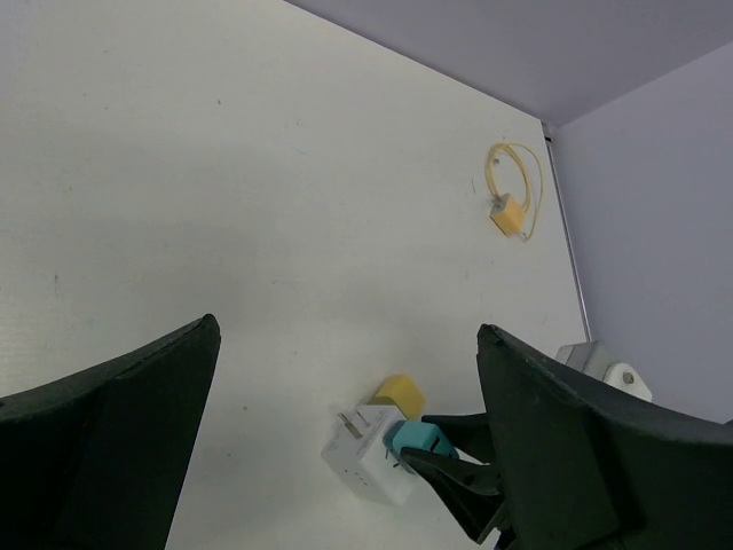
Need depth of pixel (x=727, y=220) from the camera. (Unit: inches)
Close to 25.9 inches.
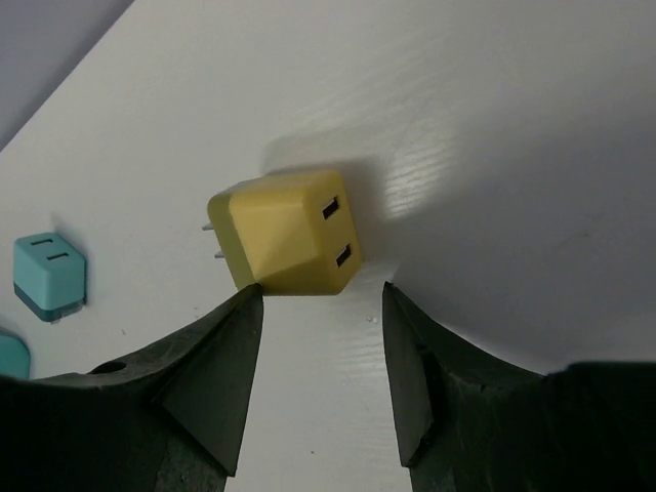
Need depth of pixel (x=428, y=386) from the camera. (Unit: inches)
Close to 2.7 inches.
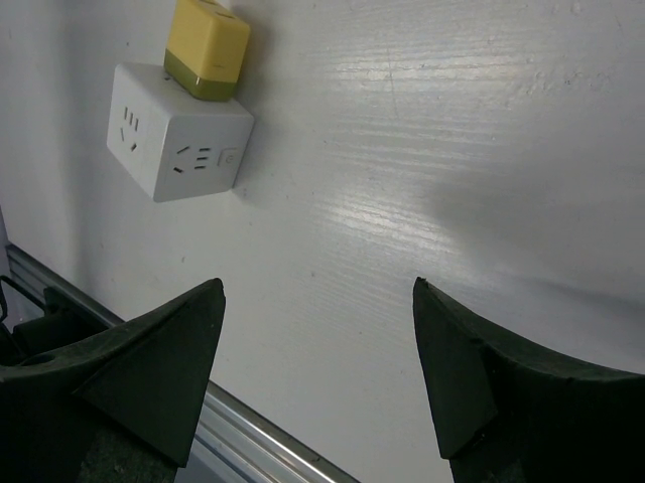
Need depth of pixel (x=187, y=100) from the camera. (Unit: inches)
Close to 8.6 inches.
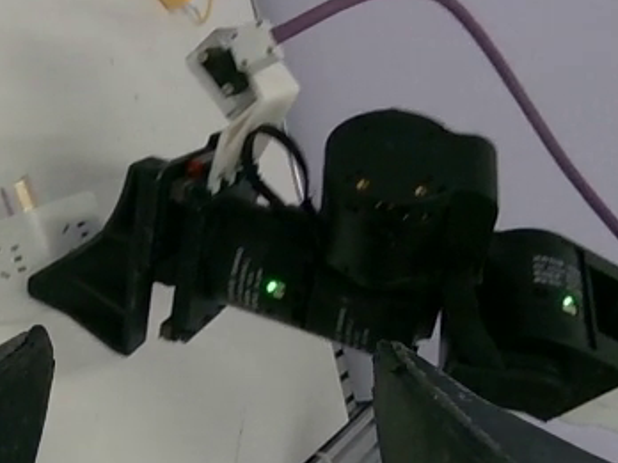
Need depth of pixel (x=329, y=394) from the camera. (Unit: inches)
Close to 31.2 inches.
